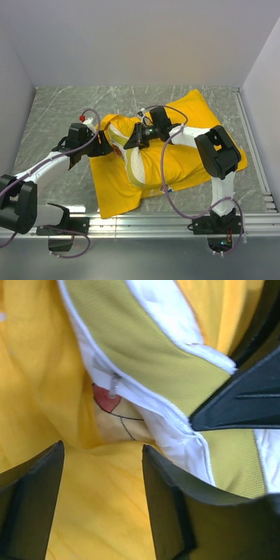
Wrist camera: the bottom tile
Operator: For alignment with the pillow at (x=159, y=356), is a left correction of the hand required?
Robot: No
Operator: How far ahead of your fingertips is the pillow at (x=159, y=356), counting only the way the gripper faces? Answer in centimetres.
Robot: 3.1 centimetres
